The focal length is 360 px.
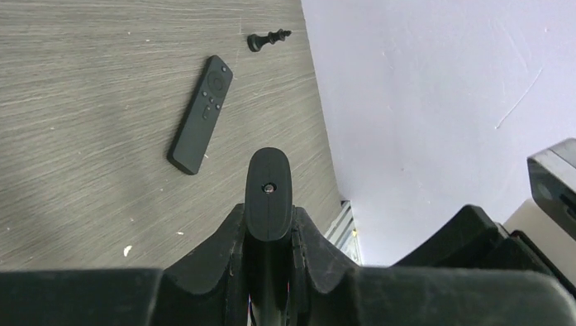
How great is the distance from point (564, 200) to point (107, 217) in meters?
0.316

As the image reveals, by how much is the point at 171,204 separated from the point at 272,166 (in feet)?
0.898

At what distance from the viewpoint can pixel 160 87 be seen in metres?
0.363

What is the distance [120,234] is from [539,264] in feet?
0.999

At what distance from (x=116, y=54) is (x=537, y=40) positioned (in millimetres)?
620

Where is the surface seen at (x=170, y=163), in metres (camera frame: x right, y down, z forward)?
(-0.122, 0.000, 0.366)

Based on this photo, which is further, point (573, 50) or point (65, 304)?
point (573, 50)

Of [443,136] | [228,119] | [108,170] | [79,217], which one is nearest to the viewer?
[79,217]

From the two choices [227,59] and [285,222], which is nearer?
[285,222]

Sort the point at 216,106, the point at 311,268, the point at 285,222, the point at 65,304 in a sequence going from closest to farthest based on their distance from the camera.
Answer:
the point at 65,304, the point at 311,268, the point at 285,222, the point at 216,106

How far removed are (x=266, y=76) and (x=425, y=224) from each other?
464 mm

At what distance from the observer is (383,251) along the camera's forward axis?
823mm

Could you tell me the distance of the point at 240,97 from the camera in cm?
48.9

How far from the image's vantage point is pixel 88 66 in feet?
0.967

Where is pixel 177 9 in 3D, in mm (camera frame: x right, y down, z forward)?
(-124, -171, 394)

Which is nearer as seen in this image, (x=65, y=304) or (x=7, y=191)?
(x=65, y=304)

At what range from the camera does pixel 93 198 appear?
0.288 meters

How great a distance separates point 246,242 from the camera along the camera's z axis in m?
0.102

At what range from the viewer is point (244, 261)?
95 millimetres

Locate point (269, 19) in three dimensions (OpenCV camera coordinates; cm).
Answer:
(-3.0, -23.2, 58.0)

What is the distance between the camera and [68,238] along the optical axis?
267mm

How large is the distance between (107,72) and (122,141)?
0.205ft

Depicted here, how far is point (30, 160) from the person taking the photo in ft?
0.817
